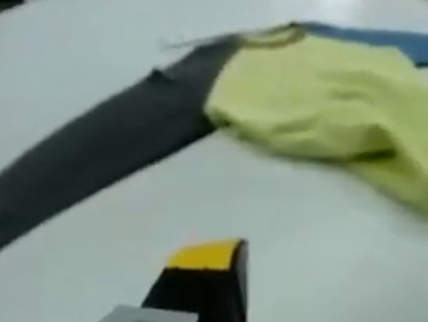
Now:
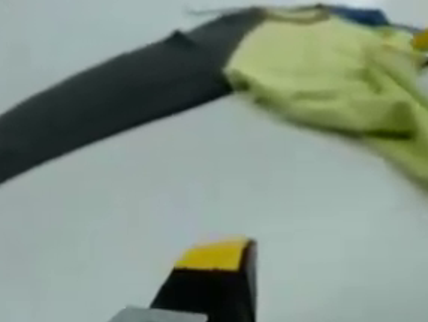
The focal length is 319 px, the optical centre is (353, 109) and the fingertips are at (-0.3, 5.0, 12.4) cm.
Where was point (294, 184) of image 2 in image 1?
[284, 219]
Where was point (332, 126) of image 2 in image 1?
[316, 156]
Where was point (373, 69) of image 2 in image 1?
[351, 90]
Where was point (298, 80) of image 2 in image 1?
[278, 110]
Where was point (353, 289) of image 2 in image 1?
[351, 316]
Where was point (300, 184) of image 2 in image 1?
[290, 219]
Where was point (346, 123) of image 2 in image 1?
[329, 151]
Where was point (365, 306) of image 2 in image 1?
out of view
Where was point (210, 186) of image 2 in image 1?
[204, 229]
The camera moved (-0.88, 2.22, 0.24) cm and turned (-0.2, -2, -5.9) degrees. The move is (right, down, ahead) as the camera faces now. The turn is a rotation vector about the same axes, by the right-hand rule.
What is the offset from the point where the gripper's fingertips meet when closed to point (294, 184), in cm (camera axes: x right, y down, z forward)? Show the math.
In image 1: (284, 219)
Lens distortion: too large to triangulate
Estimated depth ≈ 22.4 cm
Right of the camera ≈ -4.3 cm
Down from the camera ≈ 5.5 cm
From the fingertips = (right, down, depth) − fingertips = (-4.3, 5.5, 22.4) − (-0.3, 5.0, 12.4) = (-4.0, 0.5, 10.0) cm
If I closed now, would that point be between the fingertips? no
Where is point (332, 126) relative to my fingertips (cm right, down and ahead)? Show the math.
In image 1: (316, 156)
Lens distortion: small
With the camera's turn undone = (316, 156) rotated by (0.2, 2, 5.9) degrees = (323, 151)
Disparity in y = 151 − 126 = 25 px
Pixels from centre = 151 − 109 = 42 px
Depth = (focal length × move down − pixels from centre × move ahead) ÷ disparity = (319 × 2.22 − 42 × 0.24) ÷ 25 = (708.18 − 10.08) ÷ 25 = 698.1 ÷ 25 = 27.9 cm
Right of the camera = (x − centre x) × depth ÷ focal length = (332 − 353) × 27.9 ÷ 319 = -1.8 cm
Down from the camera = (y − centre y) × depth ÷ focal length = (126 − 109) × 27.9 ÷ 319 = 1.5 cm
From the fingertips = (right, down, depth) − fingertips = (-1.8, 1.5, 27.9) − (-0.3, 5.0, 12.4) = (-1.5, -3.5, 15.5) cm
If I closed now, would that point be between the fingertips? no
